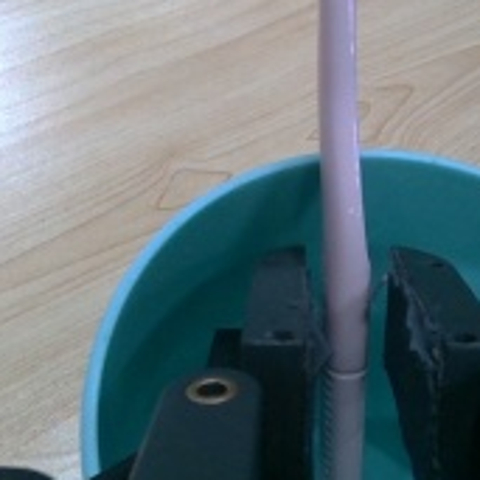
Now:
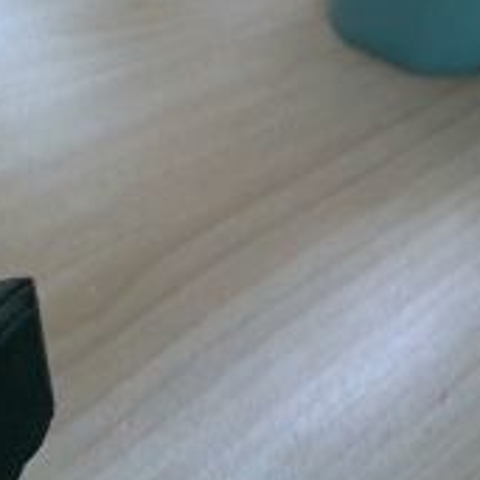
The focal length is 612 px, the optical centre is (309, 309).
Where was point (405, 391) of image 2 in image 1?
out of view
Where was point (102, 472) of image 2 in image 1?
out of view
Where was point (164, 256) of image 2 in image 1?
out of view
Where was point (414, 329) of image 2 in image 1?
out of view
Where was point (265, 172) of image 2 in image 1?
out of view
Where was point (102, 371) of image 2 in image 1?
out of view
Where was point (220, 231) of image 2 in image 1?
out of view
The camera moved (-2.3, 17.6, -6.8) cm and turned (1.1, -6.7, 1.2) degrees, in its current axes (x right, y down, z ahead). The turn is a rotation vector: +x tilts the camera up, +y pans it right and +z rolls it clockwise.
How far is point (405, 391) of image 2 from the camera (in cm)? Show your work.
In image 1: out of view, so can't triangulate
Estimated depth ≈ 14.7 cm
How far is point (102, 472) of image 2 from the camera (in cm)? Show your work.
In image 1: out of view, so can't triangulate
Estimated depth ≈ 13.2 cm
